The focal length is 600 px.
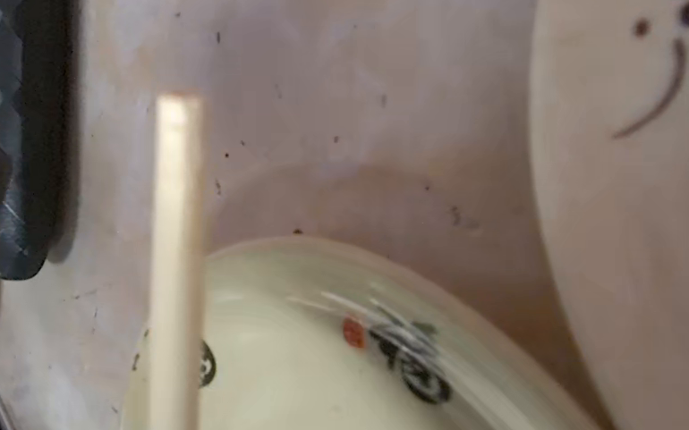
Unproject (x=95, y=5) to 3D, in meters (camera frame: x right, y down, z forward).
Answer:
(-0.087, -0.070, 0.200)

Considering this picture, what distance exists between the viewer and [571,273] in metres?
0.094

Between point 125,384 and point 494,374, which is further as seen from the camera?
point 125,384

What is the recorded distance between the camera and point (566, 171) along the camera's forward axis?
0.306 ft

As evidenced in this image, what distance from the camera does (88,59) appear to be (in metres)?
0.204

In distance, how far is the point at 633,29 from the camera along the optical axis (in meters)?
0.091

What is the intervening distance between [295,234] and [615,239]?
0.069m

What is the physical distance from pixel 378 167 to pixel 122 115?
0.341 ft

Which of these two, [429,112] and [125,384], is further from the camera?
[125,384]

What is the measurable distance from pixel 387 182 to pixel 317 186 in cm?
1.8

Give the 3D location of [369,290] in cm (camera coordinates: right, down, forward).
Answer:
(0.3, 1.3, 12.0)

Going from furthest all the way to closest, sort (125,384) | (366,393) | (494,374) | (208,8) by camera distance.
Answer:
(125,384)
(208,8)
(366,393)
(494,374)

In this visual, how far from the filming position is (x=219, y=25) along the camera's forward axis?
157mm

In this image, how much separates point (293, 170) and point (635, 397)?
3.04 inches

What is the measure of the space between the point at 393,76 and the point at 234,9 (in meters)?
0.052

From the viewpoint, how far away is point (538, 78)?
0.095 m

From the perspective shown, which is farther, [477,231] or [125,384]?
[125,384]

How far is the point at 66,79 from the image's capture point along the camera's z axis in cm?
21.7

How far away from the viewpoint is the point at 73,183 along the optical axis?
21.8cm

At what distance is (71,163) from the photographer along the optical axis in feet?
0.717

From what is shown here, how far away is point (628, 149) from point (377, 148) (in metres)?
0.047

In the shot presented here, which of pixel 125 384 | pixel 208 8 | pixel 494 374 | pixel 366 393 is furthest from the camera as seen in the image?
pixel 125 384

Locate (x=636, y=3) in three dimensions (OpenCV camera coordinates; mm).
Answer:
(34, -25, 91)
